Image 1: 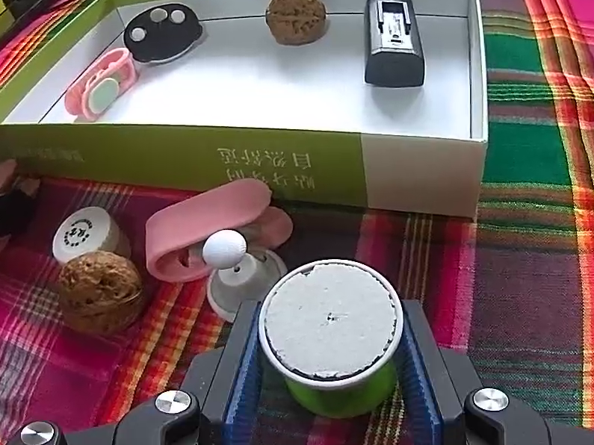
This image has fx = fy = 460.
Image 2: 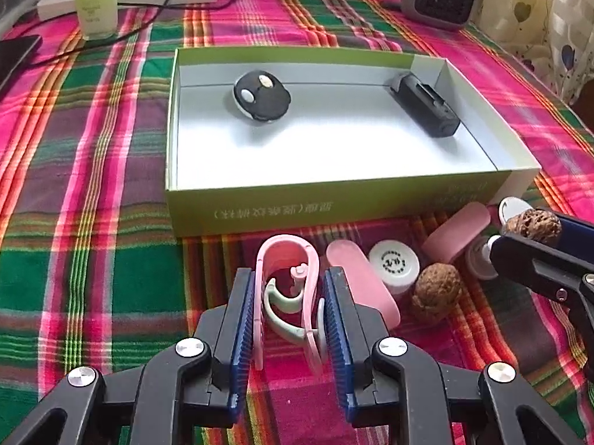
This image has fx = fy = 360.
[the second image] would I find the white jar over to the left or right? right
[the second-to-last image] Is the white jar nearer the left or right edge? left
